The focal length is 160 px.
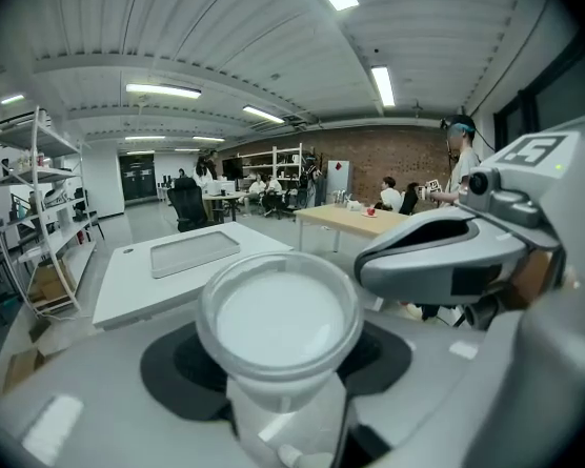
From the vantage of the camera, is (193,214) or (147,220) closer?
(193,214)

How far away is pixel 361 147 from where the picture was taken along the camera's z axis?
8.778 ft

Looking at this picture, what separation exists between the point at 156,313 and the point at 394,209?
229.0cm

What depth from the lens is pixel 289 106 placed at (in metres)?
2.293

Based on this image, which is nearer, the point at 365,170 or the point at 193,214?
the point at 193,214

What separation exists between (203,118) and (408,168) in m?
3.916

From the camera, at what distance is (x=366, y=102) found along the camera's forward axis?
2.002 metres

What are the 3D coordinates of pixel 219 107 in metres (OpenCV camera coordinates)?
(-1.320, -2.338, 2.262)

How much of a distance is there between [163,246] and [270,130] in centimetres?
378.3

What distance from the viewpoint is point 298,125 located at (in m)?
2.912

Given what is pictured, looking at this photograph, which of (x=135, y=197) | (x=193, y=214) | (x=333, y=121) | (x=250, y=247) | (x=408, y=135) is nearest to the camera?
(x=250, y=247)

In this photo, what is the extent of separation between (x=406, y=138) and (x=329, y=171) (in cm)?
151.3

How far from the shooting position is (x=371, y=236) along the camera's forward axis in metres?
0.777

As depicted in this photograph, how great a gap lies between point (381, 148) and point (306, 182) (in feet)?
5.082

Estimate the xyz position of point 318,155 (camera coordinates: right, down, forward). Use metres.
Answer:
(0.567, -1.682, 3.158)

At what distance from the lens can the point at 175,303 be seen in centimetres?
29.4

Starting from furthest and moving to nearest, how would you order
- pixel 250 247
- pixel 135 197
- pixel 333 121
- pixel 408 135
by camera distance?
1. pixel 135 197
2. pixel 333 121
3. pixel 408 135
4. pixel 250 247

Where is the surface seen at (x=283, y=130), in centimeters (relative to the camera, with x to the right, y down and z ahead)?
(-18.3, -241.9, 330.4)

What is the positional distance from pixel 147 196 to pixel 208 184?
4341 millimetres

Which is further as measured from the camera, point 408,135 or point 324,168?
point 324,168

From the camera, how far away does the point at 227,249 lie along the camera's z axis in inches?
18.62

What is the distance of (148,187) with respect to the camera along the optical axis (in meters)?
3.966

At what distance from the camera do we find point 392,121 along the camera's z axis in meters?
2.065
